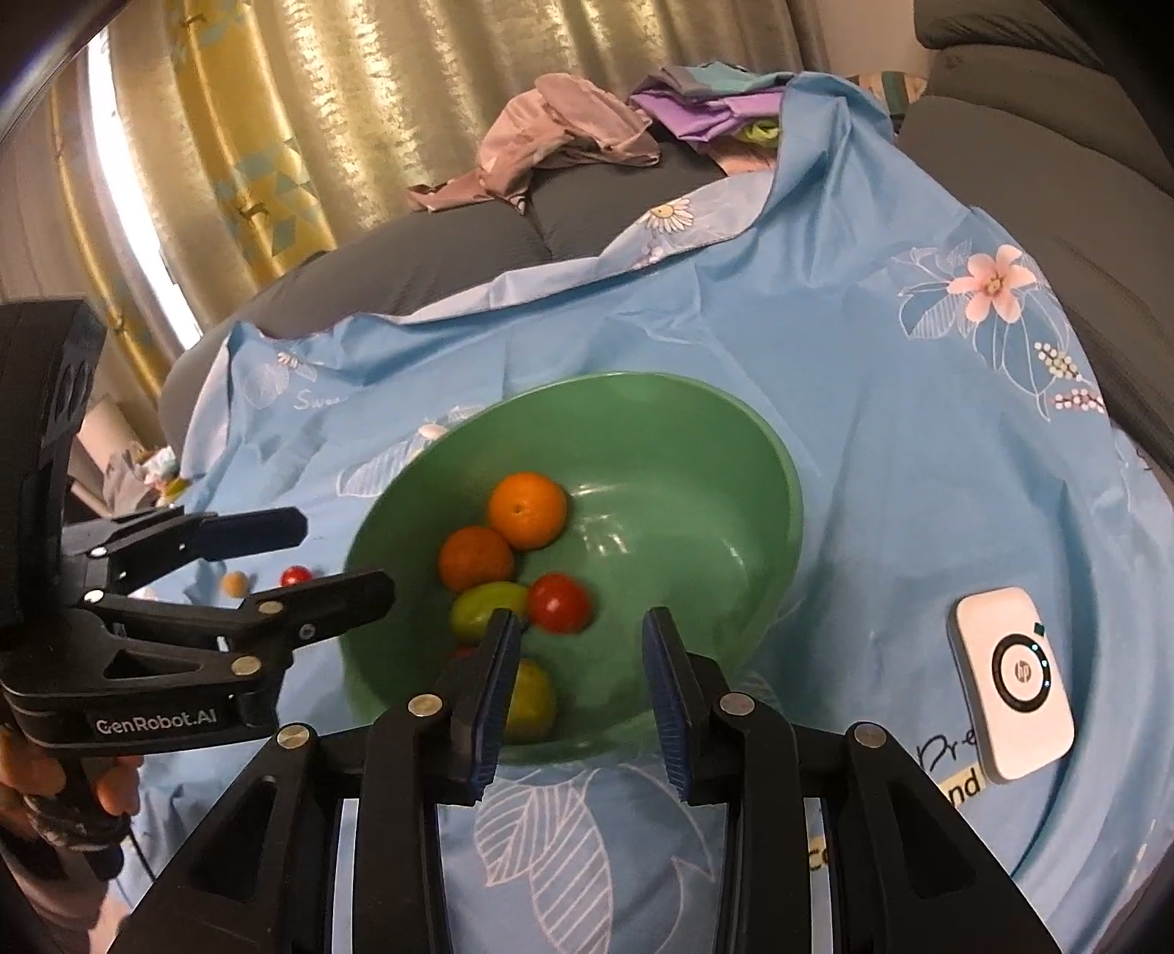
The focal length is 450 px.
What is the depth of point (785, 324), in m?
0.402
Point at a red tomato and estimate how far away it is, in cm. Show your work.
Location: (560, 604)
Edge pixels: (527, 603), (591, 603)
Span in the image = 591 - 527 = 64 px
Physical span: about 3.1 cm
Distance from the camera = focal length * physical span / span in the image = 450 * 3.1 / 64 = 21.8 cm
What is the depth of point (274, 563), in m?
0.344
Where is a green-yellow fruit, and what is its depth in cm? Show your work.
Location: (470, 610)
Edge pixels: (450, 626), (527, 592)
Span in the image = sqrt((527 - 450)^2 + (626 - 592)^2) = 84 px
Physical span: about 4.3 cm
Distance from the camera = focal length * physical span / span in the image = 450 * 4.3 / 84 = 23.0 cm
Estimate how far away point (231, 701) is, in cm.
7.4
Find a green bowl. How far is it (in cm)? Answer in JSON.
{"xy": [687, 511], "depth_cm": 24.5}
